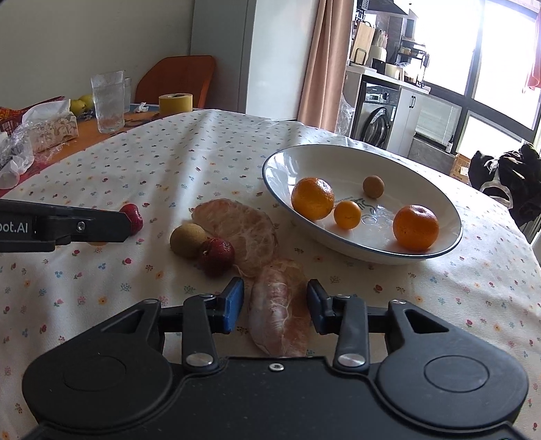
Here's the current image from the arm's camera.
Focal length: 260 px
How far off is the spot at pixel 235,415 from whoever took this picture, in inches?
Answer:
1.6 inches
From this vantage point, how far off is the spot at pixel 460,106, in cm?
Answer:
189.4 centimeters
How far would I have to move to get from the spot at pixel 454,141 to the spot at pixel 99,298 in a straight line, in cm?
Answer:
291.7 centimeters
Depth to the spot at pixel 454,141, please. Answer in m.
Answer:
2.074 meters
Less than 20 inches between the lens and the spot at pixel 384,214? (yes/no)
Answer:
yes
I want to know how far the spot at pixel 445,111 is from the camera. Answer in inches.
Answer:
81.8 inches
